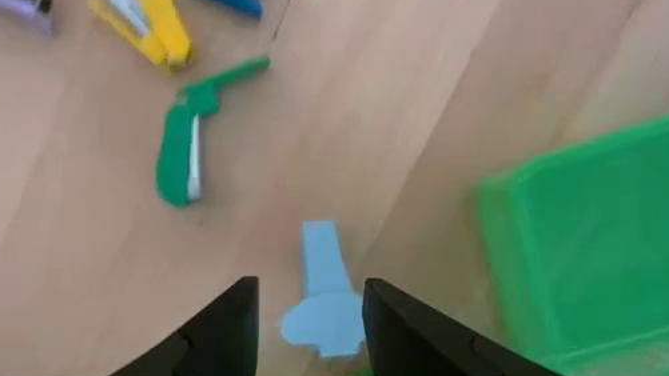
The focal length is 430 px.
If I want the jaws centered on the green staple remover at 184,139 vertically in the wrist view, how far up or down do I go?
Go 0.029 m up.
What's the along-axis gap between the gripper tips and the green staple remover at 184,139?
0.068 m forward.
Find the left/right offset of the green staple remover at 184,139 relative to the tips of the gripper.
I'd say 0.045 m to the left.
